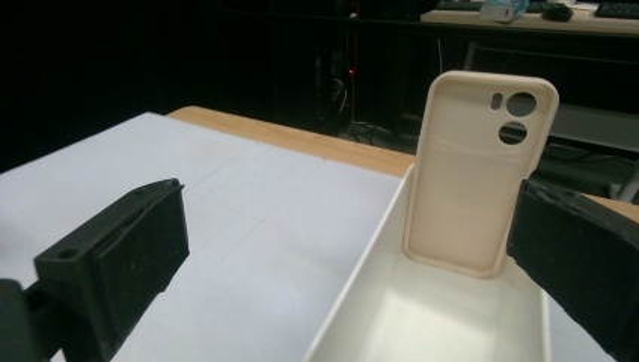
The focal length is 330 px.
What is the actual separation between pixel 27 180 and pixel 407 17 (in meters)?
1.551

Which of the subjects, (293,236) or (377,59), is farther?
(377,59)

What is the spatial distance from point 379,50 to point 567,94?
0.915m

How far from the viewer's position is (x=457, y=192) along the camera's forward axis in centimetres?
27.3

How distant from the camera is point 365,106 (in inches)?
82.77

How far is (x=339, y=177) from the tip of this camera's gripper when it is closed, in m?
0.322

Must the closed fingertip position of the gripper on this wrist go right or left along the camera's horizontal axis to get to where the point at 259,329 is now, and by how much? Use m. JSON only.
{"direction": "left", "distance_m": 0.055}

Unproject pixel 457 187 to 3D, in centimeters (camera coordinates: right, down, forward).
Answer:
(11.5, 0.6, 27.2)

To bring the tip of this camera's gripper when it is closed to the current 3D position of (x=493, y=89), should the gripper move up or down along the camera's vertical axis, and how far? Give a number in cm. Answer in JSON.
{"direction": "up", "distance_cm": 7.1}

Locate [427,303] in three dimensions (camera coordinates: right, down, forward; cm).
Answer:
(9.1, 10.2, 27.2)

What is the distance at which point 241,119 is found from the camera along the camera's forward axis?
644mm

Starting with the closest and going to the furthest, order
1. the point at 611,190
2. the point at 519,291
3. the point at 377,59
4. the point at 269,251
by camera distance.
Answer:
the point at 519,291, the point at 269,251, the point at 611,190, the point at 377,59

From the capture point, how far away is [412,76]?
1797 millimetres

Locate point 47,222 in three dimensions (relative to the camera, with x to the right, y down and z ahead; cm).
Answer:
(-31.1, 4.8, 37.3)

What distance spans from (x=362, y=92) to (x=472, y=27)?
116.4 cm

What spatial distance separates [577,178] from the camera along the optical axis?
1.504m

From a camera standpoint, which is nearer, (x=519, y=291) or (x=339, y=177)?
(x=519, y=291)

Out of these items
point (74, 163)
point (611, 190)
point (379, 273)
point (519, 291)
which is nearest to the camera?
point (379, 273)

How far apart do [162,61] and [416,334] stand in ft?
5.003

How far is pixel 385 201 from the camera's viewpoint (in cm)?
38.9

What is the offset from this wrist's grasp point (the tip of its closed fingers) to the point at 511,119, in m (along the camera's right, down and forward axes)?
(0.128, -0.050, 0.119)

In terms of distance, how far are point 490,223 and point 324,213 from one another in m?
0.169

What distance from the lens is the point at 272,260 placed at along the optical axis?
0.316 metres

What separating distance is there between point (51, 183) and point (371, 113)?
182.3 cm

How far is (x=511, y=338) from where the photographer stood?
0.244 meters

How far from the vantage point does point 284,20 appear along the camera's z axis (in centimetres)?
124.8
